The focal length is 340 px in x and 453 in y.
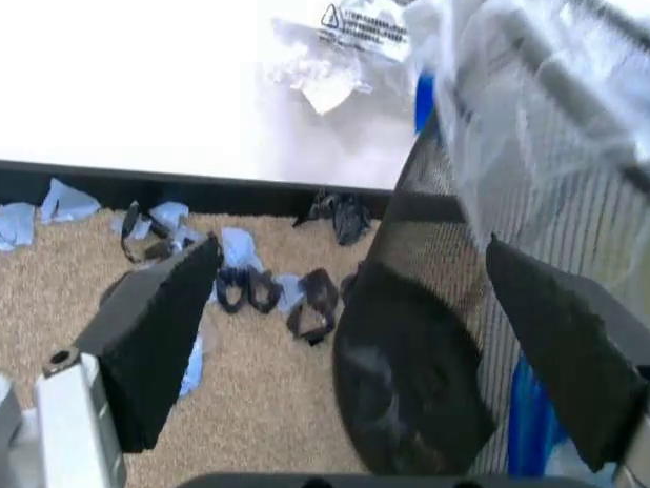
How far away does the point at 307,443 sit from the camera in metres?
0.385

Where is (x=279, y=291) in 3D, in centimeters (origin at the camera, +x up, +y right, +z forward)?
(-4.9, -6.3, 47.0)

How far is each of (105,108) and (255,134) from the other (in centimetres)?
17.5

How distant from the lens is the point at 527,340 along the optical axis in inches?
3.98

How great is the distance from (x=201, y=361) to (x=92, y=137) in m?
0.240

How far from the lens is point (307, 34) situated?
35.1 cm

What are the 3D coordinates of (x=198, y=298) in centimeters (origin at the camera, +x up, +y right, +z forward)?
(-1.3, -4.1, 10.9)

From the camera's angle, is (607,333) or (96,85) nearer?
(607,333)

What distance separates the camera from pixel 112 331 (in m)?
0.076

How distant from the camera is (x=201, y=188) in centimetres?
48.5

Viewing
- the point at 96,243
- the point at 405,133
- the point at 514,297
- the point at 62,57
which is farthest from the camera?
the point at 405,133

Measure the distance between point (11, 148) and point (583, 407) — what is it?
531 millimetres

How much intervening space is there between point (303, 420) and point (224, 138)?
0.288m

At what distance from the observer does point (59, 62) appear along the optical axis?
1.154 ft

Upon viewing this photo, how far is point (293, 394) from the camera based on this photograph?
41.0 cm

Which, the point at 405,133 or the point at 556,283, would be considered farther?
the point at 405,133

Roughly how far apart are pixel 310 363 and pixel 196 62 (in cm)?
30.3

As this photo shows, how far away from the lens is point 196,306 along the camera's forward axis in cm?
10.7

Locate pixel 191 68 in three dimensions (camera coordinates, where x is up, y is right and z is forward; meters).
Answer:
(0.151, -0.154, 0.393)

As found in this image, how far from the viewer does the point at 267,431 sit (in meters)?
0.378

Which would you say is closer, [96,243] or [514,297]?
[514,297]

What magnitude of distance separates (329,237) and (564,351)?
487mm

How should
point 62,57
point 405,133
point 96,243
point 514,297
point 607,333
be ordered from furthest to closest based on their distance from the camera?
point 405,133, point 96,243, point 62,57, point 514,297, point 607,333
